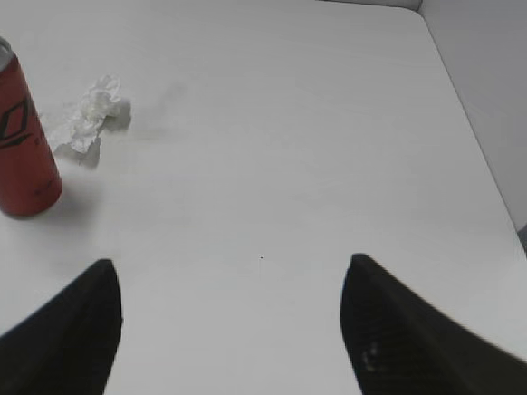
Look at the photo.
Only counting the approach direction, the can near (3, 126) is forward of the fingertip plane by 19.4 centimetres.
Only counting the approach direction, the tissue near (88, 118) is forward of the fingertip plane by 32.9 centimetres.
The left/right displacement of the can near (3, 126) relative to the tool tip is 14.9 centimetres to the left.
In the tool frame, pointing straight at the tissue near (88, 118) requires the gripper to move down.
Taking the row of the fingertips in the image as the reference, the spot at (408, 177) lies above it.
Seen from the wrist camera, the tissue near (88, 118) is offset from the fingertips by 13.5 centimetres to the left.
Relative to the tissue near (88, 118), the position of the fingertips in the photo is lower.
